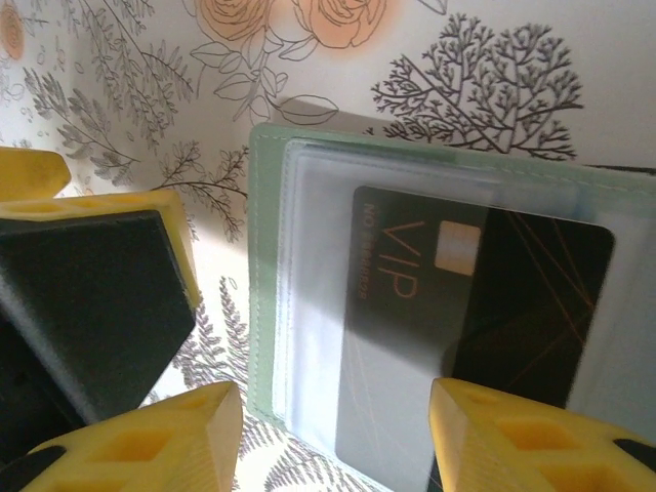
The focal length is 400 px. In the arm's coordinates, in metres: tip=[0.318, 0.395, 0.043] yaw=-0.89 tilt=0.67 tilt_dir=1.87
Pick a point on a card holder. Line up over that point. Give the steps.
Card holder: at (411, 265)
Where the gripper would land: (377, 364)
Error right in the picture ~ 0.010 m
Error up in the picture ~ 0.029 m
Picture right, in the arm's axes = (cos(yaw), sin(yaw)) = (cos(-0.89), sin(-0.89)) = (0.629, -0.777)
Picture up, in the arm's axes = (-sin(yaw), cos(yaw)) = (0.777, 0.629)
Move = error right * picture right + error up * picture up = 0.010 * (0.629, -0.777) + 0.029 * (0.777, 0.629) = (0.029, 0.010) m
New position = tip + move = (0.318, 0.395) + (0.029, 0.010) = (0.347, 0.405) m
Distance to move = sqrt(0.029**2 + 0.010**2) = 0.031 m
Lined up before moving (within 0.02 m)? 0.031 >= 0.02, so no
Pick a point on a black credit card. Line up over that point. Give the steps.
Black credit card: at (479, 294)
Where the gripper would land: (377, 364)
Error right in the picture ~ 0.026 m
Error up in the picture ~ 0.025 m
Picture right, in the arm's axes = (cos(yaw), sin(yaw)) = (cos(-0.89), sin(-0.89)) = (0.629, -0.777)
Picture up, in the arm's axes = (-sin(yaw), cos(yaw)) = (0.777, 0.629)
Move = error right * picture right + error up * picture up = 0.026 * (0.629, -0.777) + 0.025 * (0.777, 0.629) = (0.036, -0.004) m
New position = tip + move = (0.318, 0.395) + (0.036, -0.004) = (0.354, 0.391) m
Distance to move = sqrt(0.036**2 + (-0.004)**2) = 0.036 m
Lined up before moving (within 0.02 m)? 0.036 >= 0.02, so no
